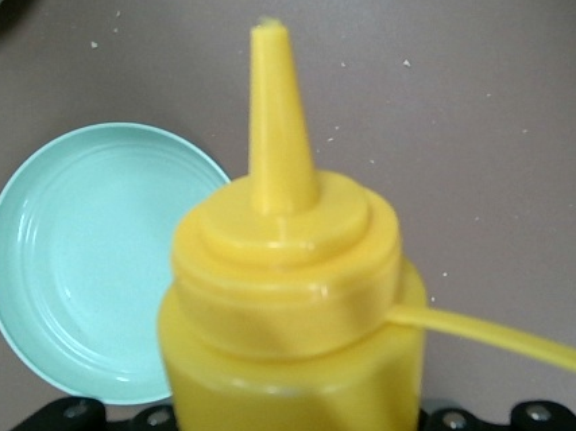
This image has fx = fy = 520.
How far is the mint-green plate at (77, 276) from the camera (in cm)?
36.8
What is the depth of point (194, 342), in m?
0.082
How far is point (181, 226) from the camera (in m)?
0.086
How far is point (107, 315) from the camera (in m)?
0.386
